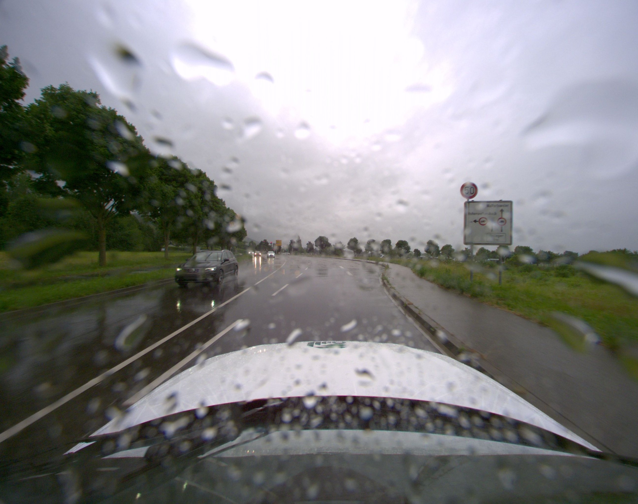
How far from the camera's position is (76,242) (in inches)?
1975

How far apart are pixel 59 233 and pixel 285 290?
5966cm

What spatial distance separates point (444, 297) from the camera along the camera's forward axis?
694 centimetres

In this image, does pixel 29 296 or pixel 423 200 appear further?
pixel 423 200

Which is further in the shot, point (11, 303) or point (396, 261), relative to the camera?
point (396, 261)

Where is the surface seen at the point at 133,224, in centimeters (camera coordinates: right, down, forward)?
(-5785, -774, 7250)

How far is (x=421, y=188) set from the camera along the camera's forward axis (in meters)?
8.78

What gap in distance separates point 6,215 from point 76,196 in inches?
189

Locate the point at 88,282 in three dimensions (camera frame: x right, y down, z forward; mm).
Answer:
(-9137, 1238, 9275)

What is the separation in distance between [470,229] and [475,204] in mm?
869

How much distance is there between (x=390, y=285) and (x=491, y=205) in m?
4.45

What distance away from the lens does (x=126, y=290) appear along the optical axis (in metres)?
9.36

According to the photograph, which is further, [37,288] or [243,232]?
[243,232]

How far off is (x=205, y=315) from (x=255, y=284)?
517cm

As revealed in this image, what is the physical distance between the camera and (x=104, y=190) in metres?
16.5

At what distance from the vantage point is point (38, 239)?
134 ft

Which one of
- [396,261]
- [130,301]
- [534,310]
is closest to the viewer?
[534,310]

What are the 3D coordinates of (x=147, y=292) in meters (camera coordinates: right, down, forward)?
(-8.27, 1.96, 11.24)

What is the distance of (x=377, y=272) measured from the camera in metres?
12.7

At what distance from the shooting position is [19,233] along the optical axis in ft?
128

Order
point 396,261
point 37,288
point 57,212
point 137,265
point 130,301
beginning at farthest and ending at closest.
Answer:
point 57,212
point 396,261
point 137,265
point 130,301
point 37,288

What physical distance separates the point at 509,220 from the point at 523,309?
13.5 ft

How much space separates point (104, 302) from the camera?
867 cm
